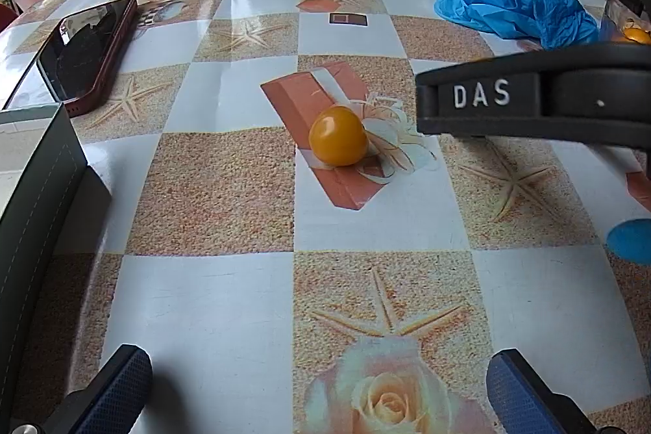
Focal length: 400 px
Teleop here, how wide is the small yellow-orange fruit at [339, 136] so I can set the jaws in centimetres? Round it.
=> about 2 centimetres
